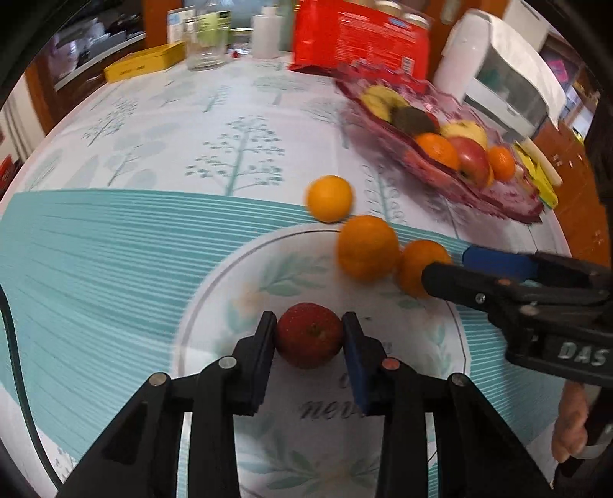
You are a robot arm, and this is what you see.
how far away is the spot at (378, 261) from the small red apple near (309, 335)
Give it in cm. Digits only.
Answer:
5.9
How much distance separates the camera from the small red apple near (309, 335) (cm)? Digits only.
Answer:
10.0
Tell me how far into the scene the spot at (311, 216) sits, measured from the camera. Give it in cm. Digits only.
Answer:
17.2
